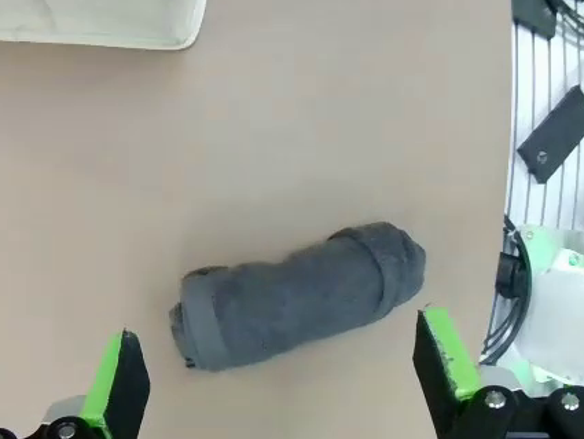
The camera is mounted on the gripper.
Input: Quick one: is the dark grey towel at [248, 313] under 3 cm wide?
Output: nope
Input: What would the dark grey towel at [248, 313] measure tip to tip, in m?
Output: 0.210 m
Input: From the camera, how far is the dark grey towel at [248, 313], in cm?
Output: 36.4 cm
